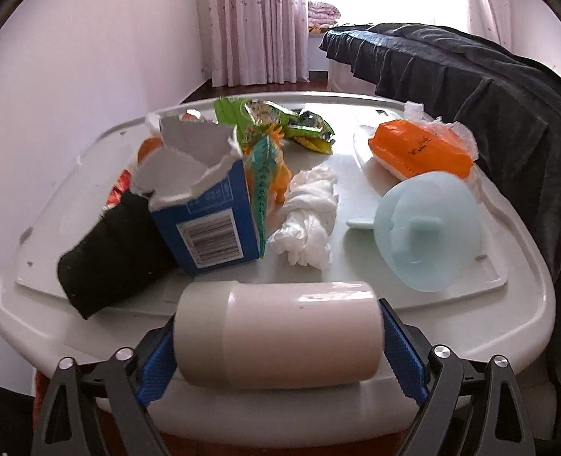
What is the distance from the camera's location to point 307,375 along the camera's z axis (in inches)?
2.88

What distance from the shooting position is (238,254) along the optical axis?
0.135 metres

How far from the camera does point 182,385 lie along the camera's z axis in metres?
0.092

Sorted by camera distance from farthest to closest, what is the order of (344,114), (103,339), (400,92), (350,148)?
(400,92) → (344,114) → (350,148) → (103,339)

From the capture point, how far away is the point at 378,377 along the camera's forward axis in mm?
92

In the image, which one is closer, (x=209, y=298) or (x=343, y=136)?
(x=209, y=298)

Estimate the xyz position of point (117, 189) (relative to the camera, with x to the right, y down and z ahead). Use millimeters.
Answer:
(-133, -34, 158)

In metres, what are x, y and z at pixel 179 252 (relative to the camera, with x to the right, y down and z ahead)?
(-0.055, 0.013, 0.121)

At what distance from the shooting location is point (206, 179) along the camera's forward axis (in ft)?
0.321

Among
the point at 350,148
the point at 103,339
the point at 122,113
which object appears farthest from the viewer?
the point at 122,113

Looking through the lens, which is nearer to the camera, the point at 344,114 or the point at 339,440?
the point at 339,440

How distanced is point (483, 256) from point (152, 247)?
9.32 inches

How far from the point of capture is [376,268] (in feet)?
0.460

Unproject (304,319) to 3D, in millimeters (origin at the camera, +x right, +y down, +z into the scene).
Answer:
(8, 32, 78)

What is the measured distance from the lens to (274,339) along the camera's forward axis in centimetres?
7.3

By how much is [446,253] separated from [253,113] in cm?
20.4

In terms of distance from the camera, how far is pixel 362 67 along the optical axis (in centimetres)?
60.8

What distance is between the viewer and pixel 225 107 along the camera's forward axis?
0.719 ft

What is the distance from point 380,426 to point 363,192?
0.173 m

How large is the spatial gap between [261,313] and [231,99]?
0.225 meters

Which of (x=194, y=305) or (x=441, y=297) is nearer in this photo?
(x=194, y=305)

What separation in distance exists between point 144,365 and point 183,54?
1779 millimetres

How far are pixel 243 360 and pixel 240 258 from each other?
0.242 feet
